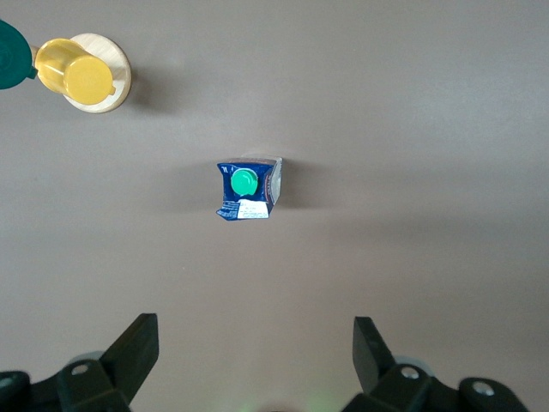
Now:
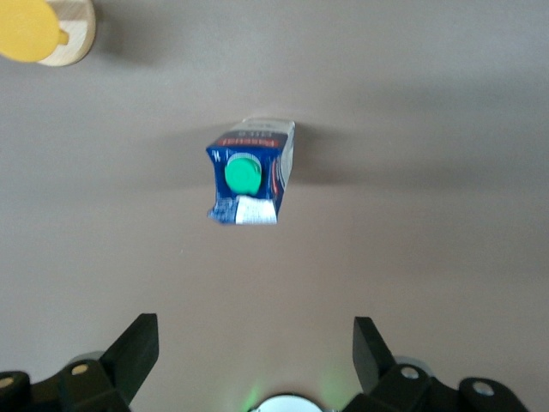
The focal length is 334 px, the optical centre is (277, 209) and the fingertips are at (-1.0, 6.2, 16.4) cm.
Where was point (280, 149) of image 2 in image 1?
[271, 167]
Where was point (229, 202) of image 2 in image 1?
[233, 204]
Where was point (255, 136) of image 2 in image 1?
[252, 159]
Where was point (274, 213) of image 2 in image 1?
[266, 211]
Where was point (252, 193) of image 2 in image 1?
[251, 195]
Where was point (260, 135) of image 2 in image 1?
[256, 159]
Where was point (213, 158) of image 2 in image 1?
[222, 171]
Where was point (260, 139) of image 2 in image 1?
[256, 160]
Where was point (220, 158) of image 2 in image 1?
[228, 171]
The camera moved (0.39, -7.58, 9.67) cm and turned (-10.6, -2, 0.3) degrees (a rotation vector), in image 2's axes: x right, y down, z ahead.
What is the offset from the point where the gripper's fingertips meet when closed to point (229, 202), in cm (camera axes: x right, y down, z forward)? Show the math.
Match in image 1: (233, 204)
Lens distortion: small
Corrected for the turn = (233, 204) rotated by (10.6, 2, -0.3) degrees = (244, 142)
Disparity in y = 142 - 202 = -60 px
Pixels from centre = 142 - 209 = -67 px
Depth = (focal length * move down - pixels from centre * move ahead) / disparity = (334 * (-7.58) - (-67) * 9.67) / (-60) = (-2531.72 - (-647.89)) / (-60) = -1883.83 / (-60) = 31.4 cm
Right of the camera = (x - centre x) * depth / focal length = (229 - 277) * 31.4 / 334 = -4.5 cm
Down from the camera = (y - centre y) * depth / focal length = (202 - 209) * 31.4 / 334 = -0.7 cm
Offset = (right, down, depth) - fingertips = (-4.5, -0.7, 31.4) - (-1.0, 6.2, 16.4) = (-3.5, -6.9, 15.0) cm
Between the fingers? no
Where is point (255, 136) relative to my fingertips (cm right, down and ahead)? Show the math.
Match in image 1: (252, 159)
Lens distortion: small
Corrected for the turn = (252, 159) rotated by (10.6, 2, -0.3) degrees = (262, 94)
Disparity in y = 94 - 136 = -42 px
Pixels from centre = 94 - 209 = -115 px
Depth = (focal length * move down - pixels from centre * move ahead) / disparity = (334 * (-7.58) - (-115) * 9.67) / (-42) = (-2531.72 - (-1112.05)) / (-42) = -1419.67 / (-42) = 33.8 cm
Right of the camera = (x - centre x) * depth / focal length = (255 - 277) * 33.8 / 334 = -2.2 cm
Down from the camera = (y - centre y) * depth / focal length = (136 - 209) * 33.8 / 334 = -7.4 cm
Offset = (right, down, depth) - fingertips = (-2.2, -7.4, 33.8) - (-1.0, 6.2, 16.4) = (-1.2, -13.6, 17.4) cm
Between the fingers? no
